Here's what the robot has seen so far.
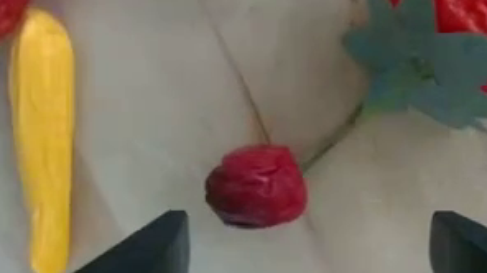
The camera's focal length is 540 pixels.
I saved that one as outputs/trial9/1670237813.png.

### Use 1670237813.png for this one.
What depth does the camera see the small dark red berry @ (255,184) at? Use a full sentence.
From where the picture was taken, the small dark red berry @ (255,184) is about 11.6 cm away.

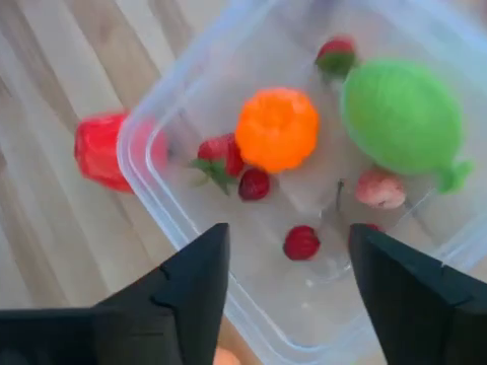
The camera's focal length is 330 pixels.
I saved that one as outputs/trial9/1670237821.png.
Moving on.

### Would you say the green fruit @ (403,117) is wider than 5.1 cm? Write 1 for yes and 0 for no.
1

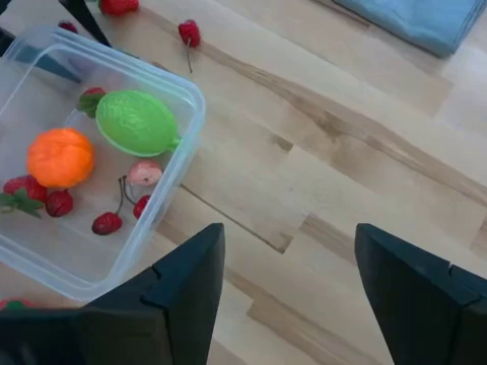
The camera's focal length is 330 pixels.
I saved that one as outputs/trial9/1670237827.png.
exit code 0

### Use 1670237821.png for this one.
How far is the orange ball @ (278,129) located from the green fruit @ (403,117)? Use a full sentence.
The actual distance between the orange ball @ (278,129) and the green fruit @ (403,117) is close to 6.7 cm.

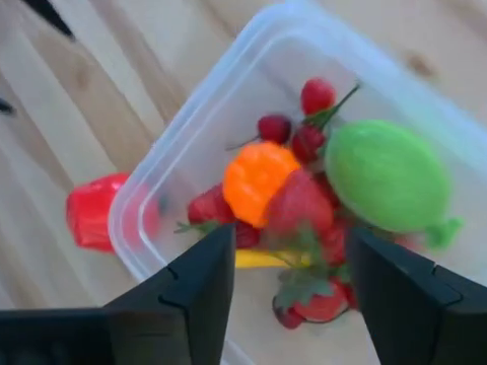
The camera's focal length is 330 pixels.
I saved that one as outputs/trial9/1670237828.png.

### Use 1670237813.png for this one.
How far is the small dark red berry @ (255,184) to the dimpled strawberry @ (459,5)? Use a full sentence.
The direct distance between the small dark red berry @ (255,184) and the dimpled strawberry @ (459,5) works out to 5.4 cm.

